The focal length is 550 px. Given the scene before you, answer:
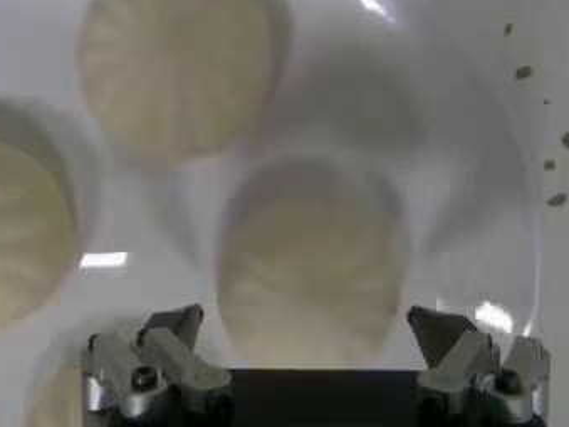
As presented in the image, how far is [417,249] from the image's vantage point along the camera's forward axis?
260 millimetres

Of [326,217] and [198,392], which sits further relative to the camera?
[326,217]

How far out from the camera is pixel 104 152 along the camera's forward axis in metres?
0.242

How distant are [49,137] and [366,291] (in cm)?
15.5

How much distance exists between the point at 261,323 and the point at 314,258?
4.1 cm

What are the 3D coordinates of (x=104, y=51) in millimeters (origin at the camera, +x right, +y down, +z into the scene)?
(-77, -69, 232)

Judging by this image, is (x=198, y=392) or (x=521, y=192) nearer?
(x=198, y=392)

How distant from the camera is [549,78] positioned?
0.259 m

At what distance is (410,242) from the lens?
0.850 feet

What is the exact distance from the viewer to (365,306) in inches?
9.84

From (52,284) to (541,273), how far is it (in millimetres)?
222

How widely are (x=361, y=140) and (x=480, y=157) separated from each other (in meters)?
0.055

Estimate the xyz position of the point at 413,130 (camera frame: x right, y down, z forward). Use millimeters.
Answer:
(59, -38, 249)

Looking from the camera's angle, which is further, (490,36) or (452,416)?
(490,36)

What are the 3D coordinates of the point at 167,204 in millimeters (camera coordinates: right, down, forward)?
(-53, -4, 248)

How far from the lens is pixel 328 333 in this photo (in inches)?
9.77

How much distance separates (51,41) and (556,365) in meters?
0.283

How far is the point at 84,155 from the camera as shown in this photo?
241 millimetres

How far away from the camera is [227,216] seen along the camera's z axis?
0.251 meters

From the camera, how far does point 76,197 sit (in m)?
0.244

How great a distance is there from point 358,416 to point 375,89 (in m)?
0.147
